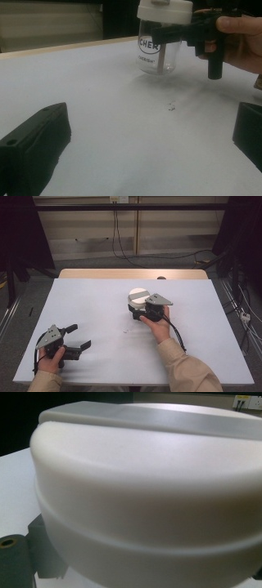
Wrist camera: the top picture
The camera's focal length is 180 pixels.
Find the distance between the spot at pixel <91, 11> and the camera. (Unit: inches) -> 68.0 in
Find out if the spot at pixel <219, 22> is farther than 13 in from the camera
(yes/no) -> No
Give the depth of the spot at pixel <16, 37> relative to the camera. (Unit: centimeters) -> 136.2 cm
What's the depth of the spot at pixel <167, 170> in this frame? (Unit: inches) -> 6.8 in
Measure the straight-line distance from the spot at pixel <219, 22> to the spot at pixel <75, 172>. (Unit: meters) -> 0.243 m
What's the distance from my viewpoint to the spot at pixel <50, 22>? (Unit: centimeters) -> 150.8 cm
